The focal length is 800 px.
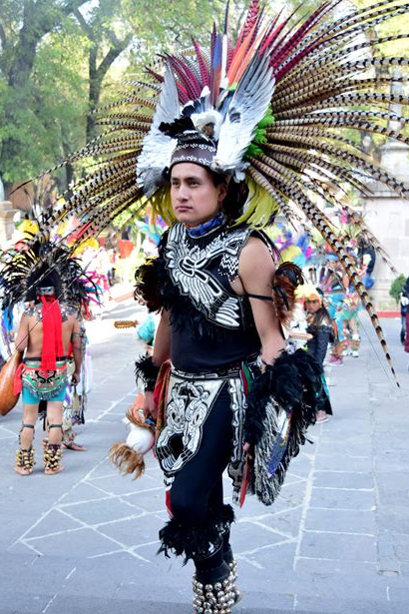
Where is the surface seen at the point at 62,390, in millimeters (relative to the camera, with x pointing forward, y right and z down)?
(6498, -1158, 683)

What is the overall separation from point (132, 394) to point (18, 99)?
1373 cm

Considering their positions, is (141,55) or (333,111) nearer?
(333,111)

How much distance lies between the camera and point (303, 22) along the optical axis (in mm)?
3716

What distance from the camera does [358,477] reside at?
6263 millimetres

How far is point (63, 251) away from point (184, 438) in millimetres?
2793

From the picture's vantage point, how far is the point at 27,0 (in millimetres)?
20476

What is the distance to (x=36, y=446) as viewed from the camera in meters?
7.36

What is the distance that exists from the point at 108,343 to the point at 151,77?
965 cm

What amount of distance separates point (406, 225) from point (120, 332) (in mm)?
7012

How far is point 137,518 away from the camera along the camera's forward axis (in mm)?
5269

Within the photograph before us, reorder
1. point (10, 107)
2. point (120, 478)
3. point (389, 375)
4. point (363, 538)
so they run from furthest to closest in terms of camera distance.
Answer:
point (10, 107), point (389, 375), point (120, 478), point (363, 538)

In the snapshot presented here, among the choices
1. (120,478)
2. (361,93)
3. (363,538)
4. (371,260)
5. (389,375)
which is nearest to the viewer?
(361,93)

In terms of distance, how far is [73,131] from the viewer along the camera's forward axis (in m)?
23.4

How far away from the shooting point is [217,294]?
3.34 meters

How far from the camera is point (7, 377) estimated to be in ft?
20.1

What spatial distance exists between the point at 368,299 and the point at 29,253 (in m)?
4.04

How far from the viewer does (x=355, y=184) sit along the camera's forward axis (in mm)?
3126

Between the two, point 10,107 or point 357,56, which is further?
point 10,107

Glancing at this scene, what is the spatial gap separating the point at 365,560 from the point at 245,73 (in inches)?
111

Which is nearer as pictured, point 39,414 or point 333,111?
point 333,111

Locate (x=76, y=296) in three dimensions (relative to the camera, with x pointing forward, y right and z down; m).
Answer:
(6.81, -1.09, -0.09)

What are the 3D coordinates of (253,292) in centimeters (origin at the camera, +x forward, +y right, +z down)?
(330, 20, -6)
